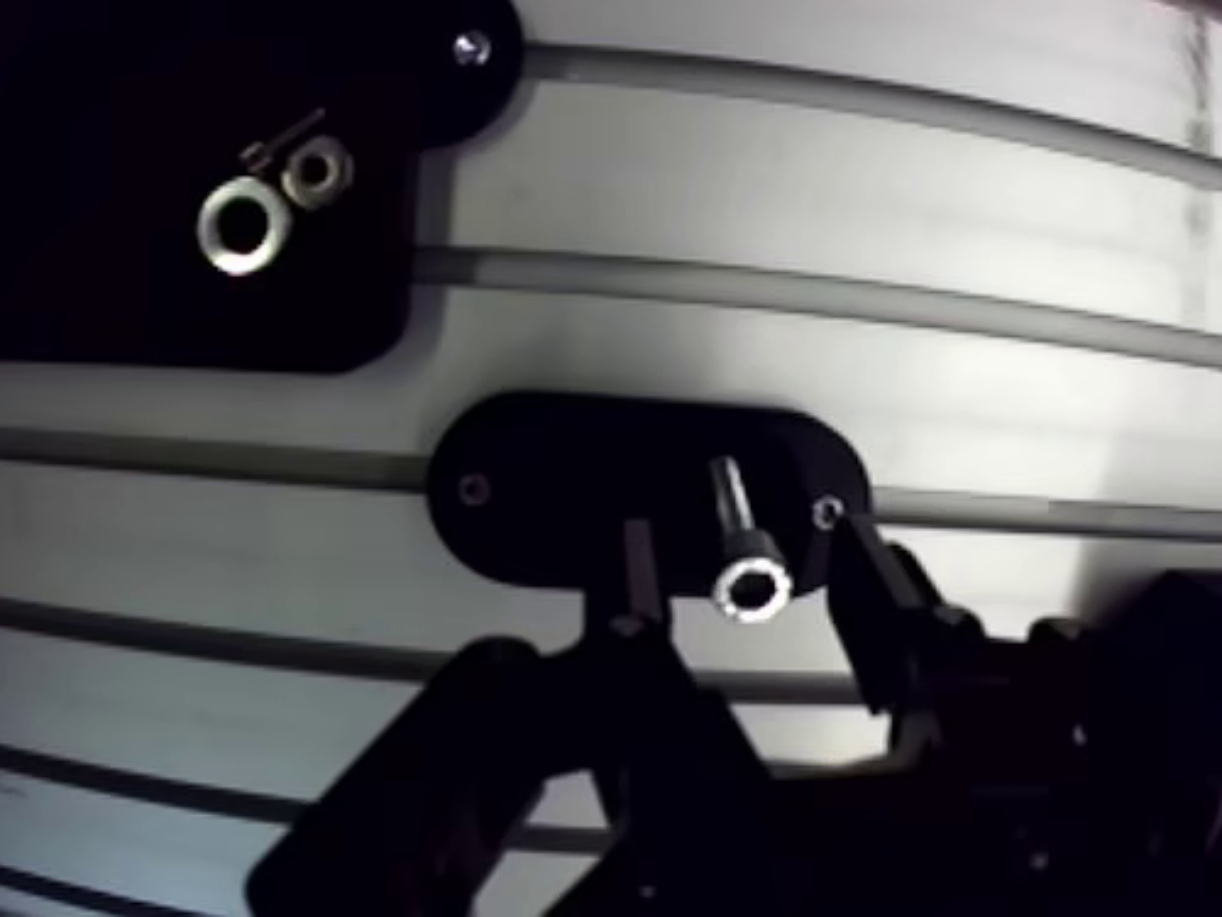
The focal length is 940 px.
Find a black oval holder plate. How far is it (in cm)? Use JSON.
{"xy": [558, 465], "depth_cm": 21.0}
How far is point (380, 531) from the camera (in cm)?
22.7
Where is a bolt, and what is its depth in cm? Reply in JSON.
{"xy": [472, 47], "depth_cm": 19.2}
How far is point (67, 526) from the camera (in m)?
0.23
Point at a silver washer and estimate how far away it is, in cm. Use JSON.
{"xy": [245, 189], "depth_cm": 20.1}
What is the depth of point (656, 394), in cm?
22.1
